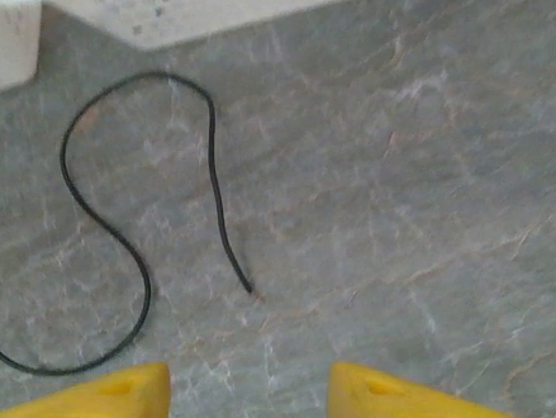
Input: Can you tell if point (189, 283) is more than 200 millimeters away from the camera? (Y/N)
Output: Y.
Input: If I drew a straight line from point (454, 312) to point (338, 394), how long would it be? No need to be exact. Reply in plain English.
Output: The actual distance between point (454, 312) and point (338, 394) is close to 161 millimeters.
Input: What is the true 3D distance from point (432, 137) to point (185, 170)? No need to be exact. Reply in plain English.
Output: The segment joining point (432, 137) and point (185, 170) has a length of 135 millimeters.
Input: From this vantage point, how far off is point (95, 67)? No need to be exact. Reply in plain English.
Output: In this image, the depth of point (95, 67) is roughly 323 millimeters.
